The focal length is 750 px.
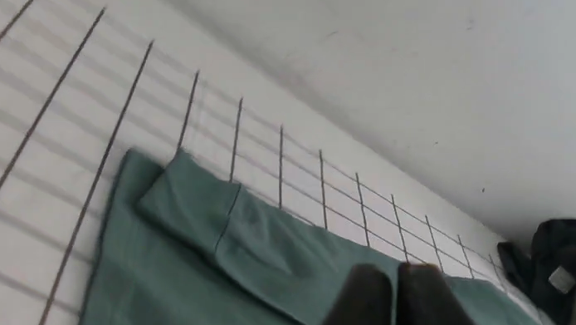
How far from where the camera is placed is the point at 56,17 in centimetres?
61.5

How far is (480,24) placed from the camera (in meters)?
0.77

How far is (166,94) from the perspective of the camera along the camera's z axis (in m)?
0.64

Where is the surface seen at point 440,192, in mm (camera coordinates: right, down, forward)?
(182, 36, 885)

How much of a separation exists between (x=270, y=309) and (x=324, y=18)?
0.38 metres

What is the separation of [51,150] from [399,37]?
41.7 centimetres

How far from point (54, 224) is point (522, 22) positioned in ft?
1.72

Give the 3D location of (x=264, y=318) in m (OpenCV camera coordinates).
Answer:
(-0.015, 0.102, 0.502)

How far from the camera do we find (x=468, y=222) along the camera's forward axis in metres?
0.88

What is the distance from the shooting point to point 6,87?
0.51m

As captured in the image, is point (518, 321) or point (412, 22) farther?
point (412, 22)

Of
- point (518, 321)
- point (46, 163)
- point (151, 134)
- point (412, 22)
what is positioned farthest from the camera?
point (412, 22)

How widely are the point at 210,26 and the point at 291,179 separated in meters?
0.22

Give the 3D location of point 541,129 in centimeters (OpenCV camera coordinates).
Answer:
(29.0, -3.7, 83.1)

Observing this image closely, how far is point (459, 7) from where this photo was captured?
76.7cm

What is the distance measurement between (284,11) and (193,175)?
0.951ft

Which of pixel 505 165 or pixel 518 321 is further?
pixel 505 165

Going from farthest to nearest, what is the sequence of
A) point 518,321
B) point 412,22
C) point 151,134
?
1. point 412,22
2. point 518,321
3. point 151,134

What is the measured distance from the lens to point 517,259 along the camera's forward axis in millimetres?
844

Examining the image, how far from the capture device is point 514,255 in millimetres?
850

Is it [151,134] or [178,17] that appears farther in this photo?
[178,17]

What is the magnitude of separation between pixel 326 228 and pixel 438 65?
10.31 inches

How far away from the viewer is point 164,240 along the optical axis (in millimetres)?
500
